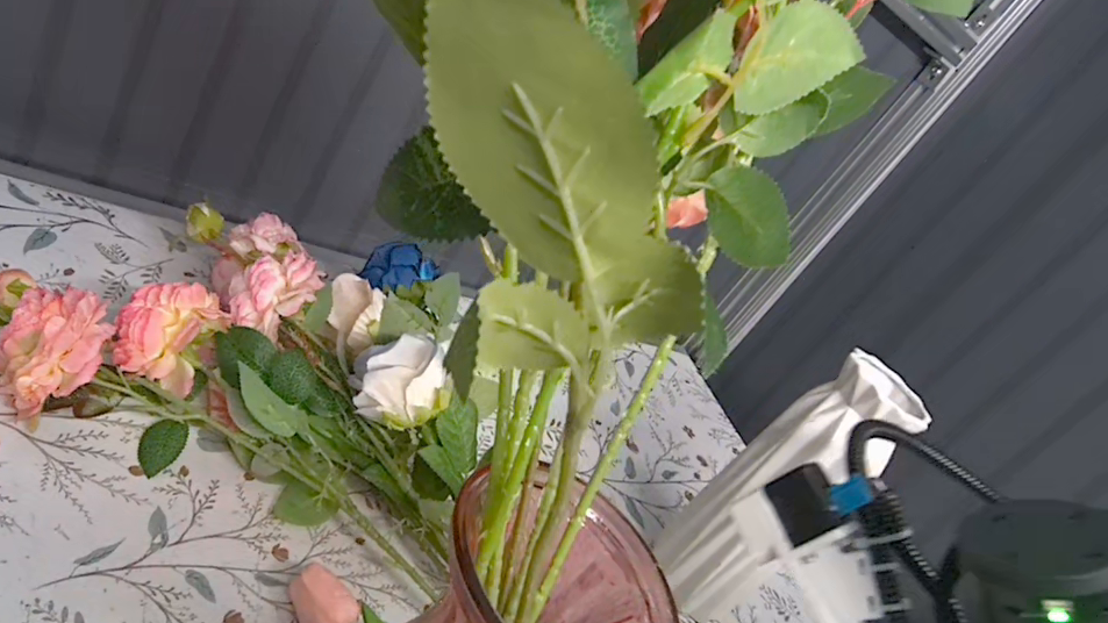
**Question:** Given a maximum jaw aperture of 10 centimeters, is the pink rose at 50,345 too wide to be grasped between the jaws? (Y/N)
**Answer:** N

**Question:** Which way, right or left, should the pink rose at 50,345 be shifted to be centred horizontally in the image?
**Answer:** right

